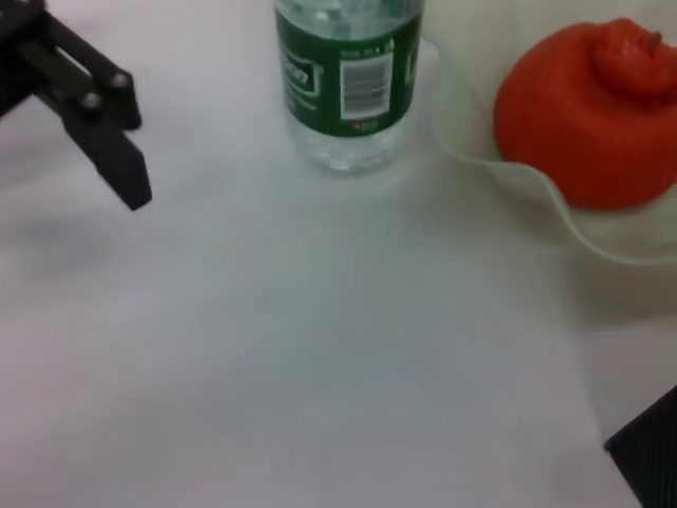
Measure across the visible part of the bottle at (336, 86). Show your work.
True size ≈ 5.4 cm
Opposite edges: (285, 86), (413, 86)
Size in pixels = 413 − 285 = 128 px
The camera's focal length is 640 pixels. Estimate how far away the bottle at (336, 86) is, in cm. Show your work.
Depth = focal length × true size ÷ size in pixels = 640 × 5.4 ÷ 128 = 27.0 cm
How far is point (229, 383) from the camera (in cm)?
25.1
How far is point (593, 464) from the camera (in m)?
0.235
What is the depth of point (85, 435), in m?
0.241
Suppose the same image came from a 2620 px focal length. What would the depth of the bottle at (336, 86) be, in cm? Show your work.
Depth = focal length × true size ÷ size in pixels = 2620 × 5.4 ÷ 128 = 110.5 cm
